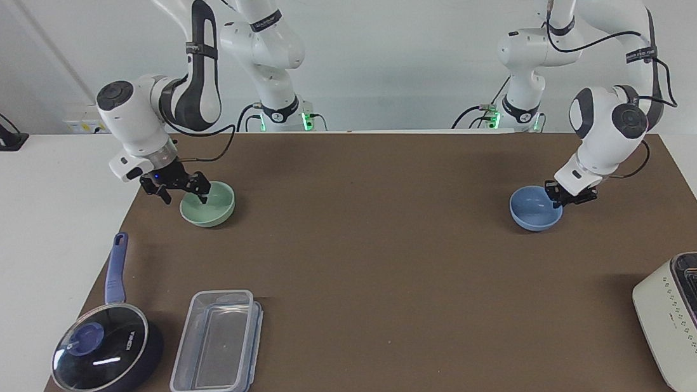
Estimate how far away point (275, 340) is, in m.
0.863
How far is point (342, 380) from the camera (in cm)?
81.9
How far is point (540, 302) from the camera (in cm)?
93.0
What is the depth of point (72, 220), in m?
1.031
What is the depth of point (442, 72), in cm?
179.7
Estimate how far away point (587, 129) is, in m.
0.790
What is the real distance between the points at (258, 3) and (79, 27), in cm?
107.9
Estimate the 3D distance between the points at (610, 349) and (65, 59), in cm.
226.3
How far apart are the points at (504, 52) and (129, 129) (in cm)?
95.8
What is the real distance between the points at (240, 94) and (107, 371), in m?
1.381
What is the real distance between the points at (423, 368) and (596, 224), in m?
0.607
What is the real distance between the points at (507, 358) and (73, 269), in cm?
105.2
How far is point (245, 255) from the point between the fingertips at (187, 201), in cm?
21.9
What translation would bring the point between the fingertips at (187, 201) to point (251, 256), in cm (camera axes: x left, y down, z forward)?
-18.1, 14.2, -3.5
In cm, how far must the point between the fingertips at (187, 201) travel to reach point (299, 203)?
28.4
